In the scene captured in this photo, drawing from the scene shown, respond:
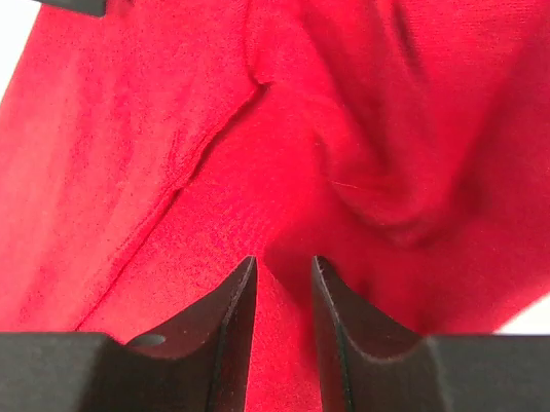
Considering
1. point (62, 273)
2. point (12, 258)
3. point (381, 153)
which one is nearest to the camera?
point (381, 153)

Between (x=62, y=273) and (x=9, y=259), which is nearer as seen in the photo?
(x=62, y=273)

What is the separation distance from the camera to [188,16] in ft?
0.519

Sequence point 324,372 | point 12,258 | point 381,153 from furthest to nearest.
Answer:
point 12,258 → point 381,153 → point 324,372

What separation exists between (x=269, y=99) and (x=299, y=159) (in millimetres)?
25

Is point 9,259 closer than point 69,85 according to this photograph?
No

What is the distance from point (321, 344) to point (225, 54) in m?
0.107

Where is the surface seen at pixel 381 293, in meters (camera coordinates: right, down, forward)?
(0.036, 0.030, 0.135)

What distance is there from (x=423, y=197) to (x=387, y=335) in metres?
0.058

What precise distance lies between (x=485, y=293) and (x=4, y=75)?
25.5 centimetres

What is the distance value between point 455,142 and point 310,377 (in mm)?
100

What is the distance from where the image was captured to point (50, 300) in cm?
21.8

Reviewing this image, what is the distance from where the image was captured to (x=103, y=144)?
0.612 feet

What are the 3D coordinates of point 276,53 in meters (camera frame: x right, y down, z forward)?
(0.000, -0.052, 0.140)

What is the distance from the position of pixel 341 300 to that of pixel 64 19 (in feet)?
0.593

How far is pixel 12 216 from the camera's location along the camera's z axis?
0.756 ft

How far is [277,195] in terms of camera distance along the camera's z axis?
5.95 inches

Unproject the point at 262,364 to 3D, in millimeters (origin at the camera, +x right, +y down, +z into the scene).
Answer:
(-5, 63, 160)

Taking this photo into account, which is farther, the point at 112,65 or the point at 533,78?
the point at 112,65

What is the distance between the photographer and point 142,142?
17.6 centimetres

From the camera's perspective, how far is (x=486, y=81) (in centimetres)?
11.6

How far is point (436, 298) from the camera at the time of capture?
12.7 cm

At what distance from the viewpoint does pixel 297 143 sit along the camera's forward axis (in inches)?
5.74
